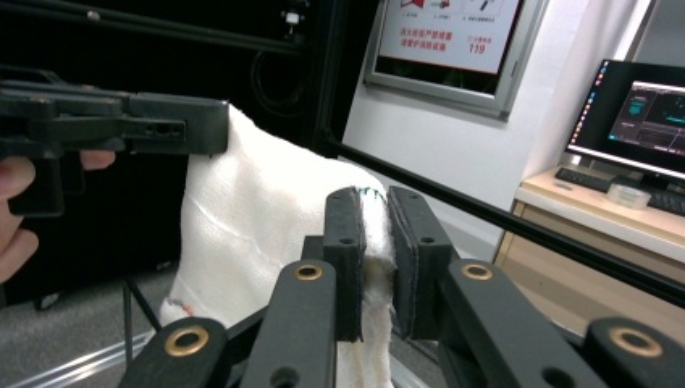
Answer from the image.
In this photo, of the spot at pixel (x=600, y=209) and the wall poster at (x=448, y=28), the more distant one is the wall poster at (x=448, y=28).
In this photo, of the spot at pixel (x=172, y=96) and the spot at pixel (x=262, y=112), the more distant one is the spot at pixel (x=262, y=112).
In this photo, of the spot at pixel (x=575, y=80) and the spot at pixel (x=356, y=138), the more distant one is the spot at pixel (x=356, y=138).
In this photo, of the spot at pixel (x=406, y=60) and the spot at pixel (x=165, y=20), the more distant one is the spot at pixel (x=406, y=60).
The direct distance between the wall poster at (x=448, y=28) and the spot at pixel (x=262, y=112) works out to 29.2 inches.
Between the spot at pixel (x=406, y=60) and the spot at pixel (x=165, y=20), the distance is 32.9 inches.
